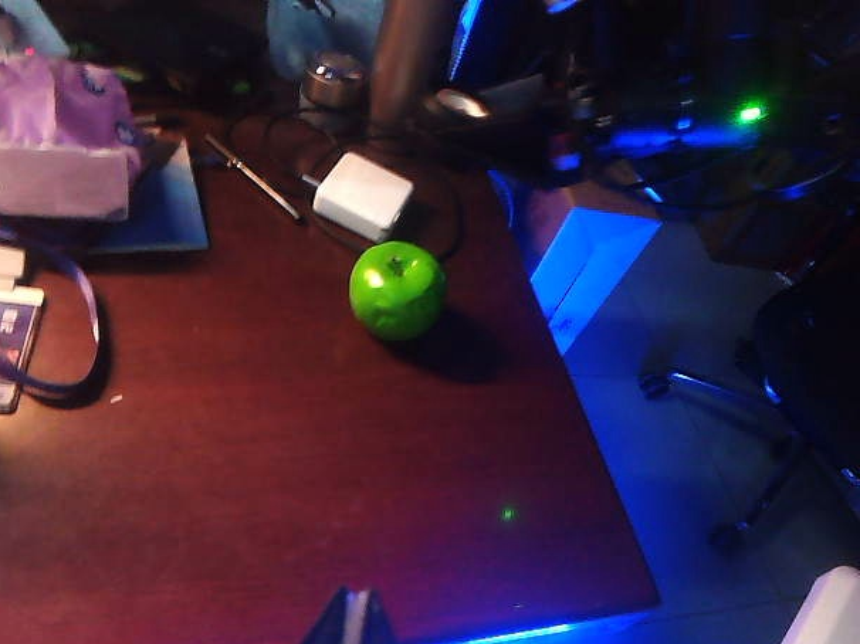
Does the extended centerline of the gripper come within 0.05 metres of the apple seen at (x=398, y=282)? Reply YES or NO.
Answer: NO
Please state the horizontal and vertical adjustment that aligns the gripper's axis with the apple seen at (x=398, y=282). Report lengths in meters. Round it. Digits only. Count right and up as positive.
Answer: -0.01, -0.13
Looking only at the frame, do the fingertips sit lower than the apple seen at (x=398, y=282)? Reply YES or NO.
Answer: YES
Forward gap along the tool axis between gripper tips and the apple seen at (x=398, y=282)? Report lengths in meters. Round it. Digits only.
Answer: 0.41
